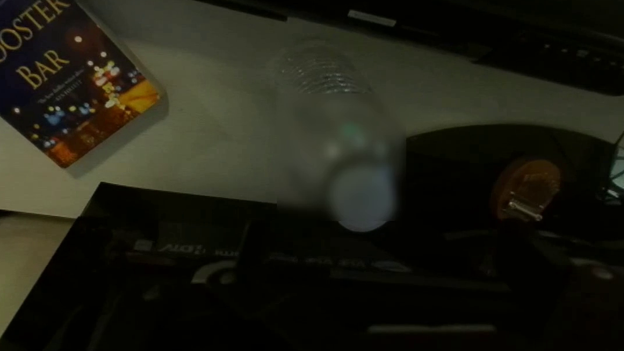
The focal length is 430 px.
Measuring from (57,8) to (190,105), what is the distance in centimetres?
11.1

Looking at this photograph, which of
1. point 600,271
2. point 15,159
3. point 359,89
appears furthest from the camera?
point 15,159

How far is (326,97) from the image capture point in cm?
21.8

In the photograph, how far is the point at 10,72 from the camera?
0.977 ft

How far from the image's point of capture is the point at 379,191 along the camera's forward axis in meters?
0.178

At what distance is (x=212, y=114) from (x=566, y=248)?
0.340 metres

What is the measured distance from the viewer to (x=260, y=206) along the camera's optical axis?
36.6cm

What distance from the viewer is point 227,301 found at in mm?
104

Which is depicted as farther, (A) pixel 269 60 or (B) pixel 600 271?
(A) pixel 269 60

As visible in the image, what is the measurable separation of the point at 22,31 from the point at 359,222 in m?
0.266

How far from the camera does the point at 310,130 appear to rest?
0.204 m

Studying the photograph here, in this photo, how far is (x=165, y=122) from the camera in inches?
14.02

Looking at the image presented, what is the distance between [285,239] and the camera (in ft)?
1.050

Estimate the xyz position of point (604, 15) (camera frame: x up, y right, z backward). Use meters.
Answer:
(0.101, 0.185, -0.273)

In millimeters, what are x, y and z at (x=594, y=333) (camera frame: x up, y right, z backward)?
(-32, 57, -86)

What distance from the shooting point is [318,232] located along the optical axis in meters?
0.341

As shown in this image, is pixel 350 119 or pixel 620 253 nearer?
pixel 350 119

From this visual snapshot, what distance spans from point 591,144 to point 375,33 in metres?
0.263

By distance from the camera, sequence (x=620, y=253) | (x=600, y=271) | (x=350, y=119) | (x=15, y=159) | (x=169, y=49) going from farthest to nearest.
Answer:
(x=620, y=253)
(x=15, y=159)
(x=169, y=49)
(x=350, y=119)
(x=600, y=271)

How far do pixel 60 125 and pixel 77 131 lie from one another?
0.012 metres

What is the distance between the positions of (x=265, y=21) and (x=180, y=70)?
77mm

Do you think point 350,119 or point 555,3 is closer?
point 350,119

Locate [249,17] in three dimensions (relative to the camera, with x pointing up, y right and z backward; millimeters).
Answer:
(116, -46, -313)
